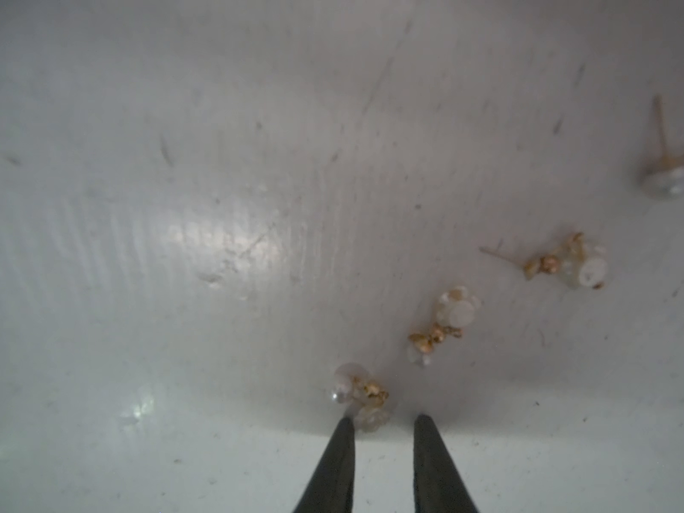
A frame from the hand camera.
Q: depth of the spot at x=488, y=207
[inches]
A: 2.5
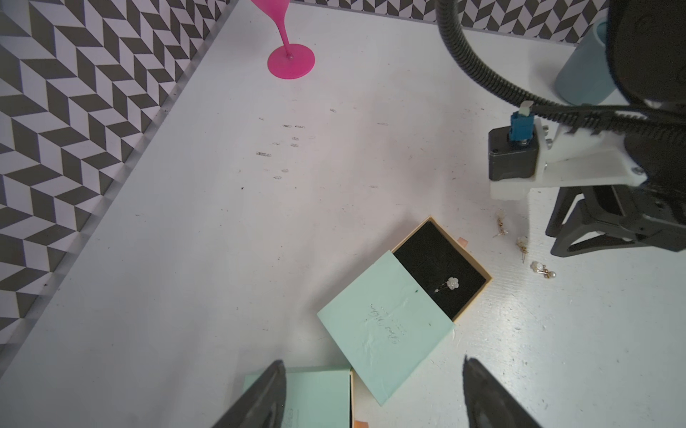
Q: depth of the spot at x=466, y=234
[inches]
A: 11.0
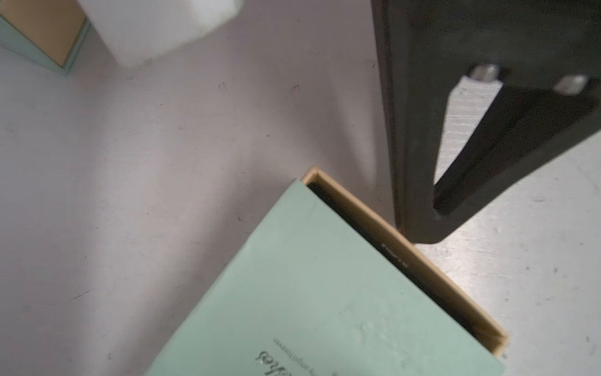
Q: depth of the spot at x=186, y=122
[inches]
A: 5.3
